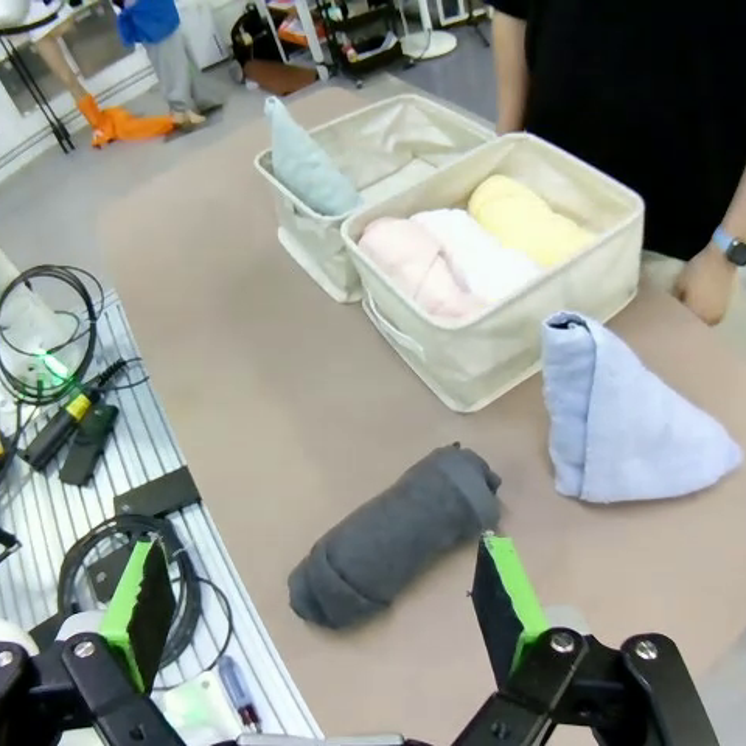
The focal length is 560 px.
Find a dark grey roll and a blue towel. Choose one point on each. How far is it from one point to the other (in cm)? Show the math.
Dark grey roll: at (437, 508), depth ≈ 46.2 cm
Blue towel: at (627, 439), depth ≈ 42.8 cm
Difference across the image ≈ 17.1 cm
Depth difference = 46.2 - 42.8 = 3.4 cm
Total distance = √(difference across the image² + depth difference²) = √(17.1² + 3.4²) = 17.4 cm
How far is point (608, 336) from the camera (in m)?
0.39
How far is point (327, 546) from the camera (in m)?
0.47
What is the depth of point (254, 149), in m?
1.02
